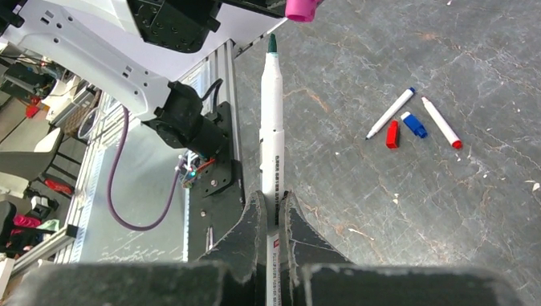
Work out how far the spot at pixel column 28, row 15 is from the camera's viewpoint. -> 39.5 centimetres
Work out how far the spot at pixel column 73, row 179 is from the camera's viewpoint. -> 306.4 centimetres
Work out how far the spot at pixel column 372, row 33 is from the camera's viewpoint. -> 53.2 centimetres
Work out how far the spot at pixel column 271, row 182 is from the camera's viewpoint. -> 13.6 centimetres
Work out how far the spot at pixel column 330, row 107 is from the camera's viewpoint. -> 51.4 centimetres
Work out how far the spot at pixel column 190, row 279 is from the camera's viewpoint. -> 3.4 centimetres
